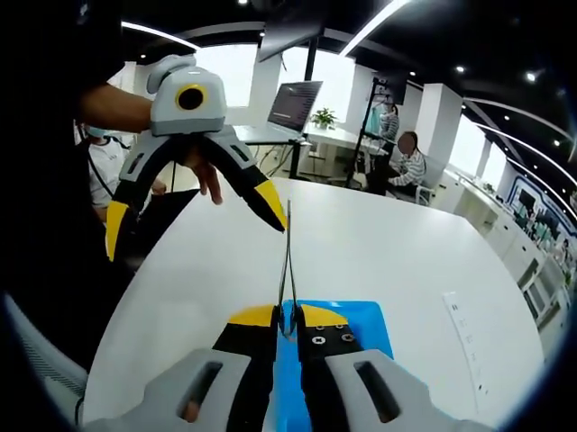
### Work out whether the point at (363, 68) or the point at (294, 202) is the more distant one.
That would be the point at (363, 68).

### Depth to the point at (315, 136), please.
Depth: 191.8 centimetres.

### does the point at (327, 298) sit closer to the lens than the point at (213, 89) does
No

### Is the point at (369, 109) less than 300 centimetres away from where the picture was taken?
Yes

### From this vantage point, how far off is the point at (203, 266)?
Close to 27.7 centimetres.

